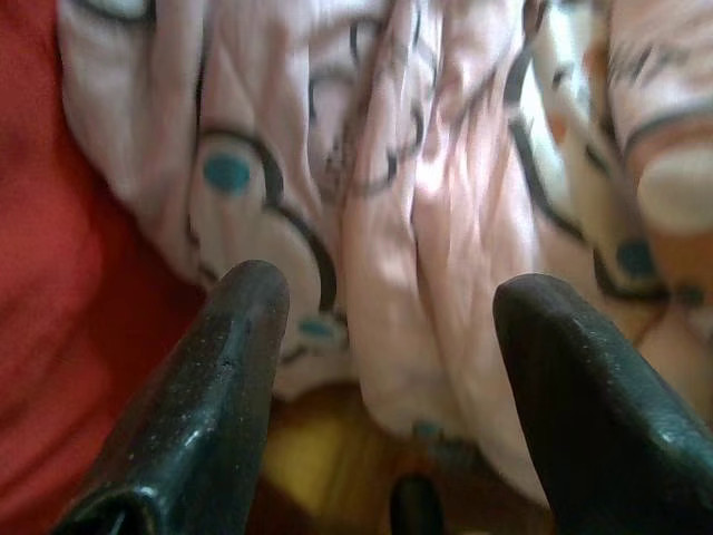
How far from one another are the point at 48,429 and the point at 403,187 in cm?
29.8

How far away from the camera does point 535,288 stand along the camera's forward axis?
9.0cm

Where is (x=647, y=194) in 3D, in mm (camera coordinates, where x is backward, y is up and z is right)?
(-223, 36, 147)

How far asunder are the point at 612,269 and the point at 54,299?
33.6cm

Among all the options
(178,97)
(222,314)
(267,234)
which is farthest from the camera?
(267,234)

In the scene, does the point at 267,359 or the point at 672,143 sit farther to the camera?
the point at 672,143

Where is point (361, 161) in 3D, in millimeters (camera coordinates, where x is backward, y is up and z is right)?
(-258, 60, 3)

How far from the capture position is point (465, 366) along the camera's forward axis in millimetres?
284

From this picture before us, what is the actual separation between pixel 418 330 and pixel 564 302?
210 mm

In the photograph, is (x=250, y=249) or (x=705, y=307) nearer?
(x=705, y=307)

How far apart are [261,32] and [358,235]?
12.1cm

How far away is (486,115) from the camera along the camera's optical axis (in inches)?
10.95

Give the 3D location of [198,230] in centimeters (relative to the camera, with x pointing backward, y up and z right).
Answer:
(-30.1, 2.4, -10.5)

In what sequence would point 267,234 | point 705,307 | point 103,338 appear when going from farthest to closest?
point 103,338 > point 267,234 > point 705,307

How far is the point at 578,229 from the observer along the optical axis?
26.8 cm

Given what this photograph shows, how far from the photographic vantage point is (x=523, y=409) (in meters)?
0.089

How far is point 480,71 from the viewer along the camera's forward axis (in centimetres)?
27.8

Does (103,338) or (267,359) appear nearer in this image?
(267,359)

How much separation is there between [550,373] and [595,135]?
23.3cm

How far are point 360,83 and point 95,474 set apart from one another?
0.247 m

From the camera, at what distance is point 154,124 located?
258 millimetres

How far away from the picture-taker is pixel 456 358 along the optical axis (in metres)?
0.284

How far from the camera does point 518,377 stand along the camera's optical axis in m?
0.091
